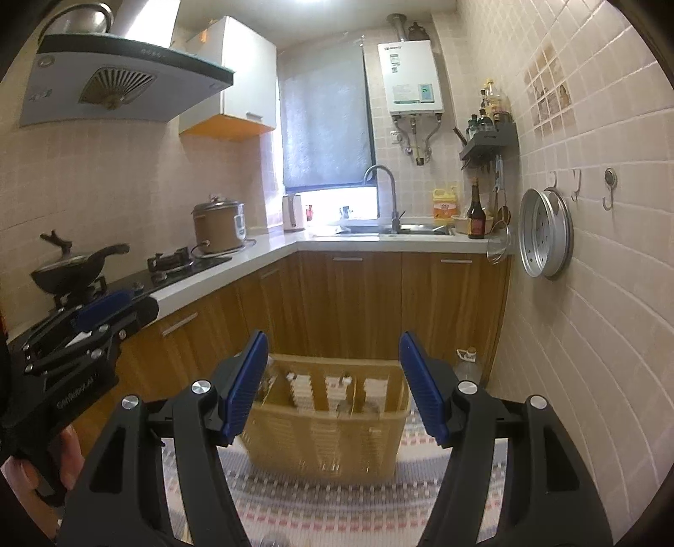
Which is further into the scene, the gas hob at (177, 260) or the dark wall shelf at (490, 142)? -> gas hob
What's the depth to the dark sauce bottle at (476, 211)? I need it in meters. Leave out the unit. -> 1.00
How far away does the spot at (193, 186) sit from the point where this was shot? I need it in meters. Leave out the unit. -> 1.28
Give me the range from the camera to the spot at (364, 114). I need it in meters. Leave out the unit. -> 1.49
